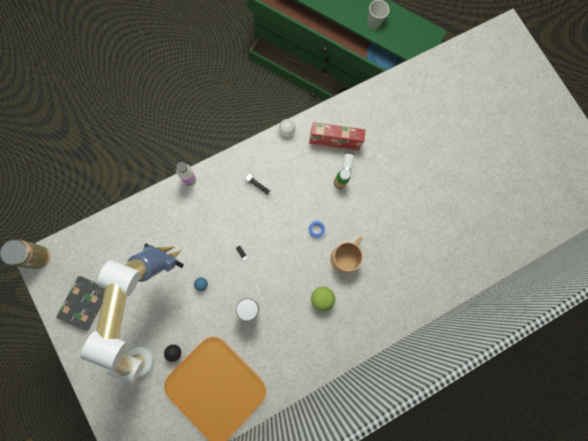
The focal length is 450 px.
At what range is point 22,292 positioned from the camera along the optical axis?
2.246 m

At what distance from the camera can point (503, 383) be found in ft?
7.611

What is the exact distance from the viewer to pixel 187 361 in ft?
4.473

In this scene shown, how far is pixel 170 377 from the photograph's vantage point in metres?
1.352

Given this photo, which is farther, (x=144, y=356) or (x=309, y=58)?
(x=309, y=58)

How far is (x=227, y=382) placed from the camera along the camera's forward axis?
1360 mm

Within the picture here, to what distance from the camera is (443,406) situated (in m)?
2.280

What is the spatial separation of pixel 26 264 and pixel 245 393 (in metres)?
0.730

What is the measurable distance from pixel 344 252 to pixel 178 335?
1.879ft

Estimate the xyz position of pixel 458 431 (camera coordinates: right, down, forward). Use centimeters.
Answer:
(81.9, 105.4, 226.2)

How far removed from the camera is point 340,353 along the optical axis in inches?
55.12

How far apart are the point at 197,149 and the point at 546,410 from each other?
2257 millimetres

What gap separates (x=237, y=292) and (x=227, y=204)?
28.3cm

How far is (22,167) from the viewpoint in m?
2.358

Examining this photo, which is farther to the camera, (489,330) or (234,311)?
(234,311)

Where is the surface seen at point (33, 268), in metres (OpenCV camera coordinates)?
(-0.778, 0.144, 1.354)

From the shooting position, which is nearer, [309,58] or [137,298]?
[137,298]
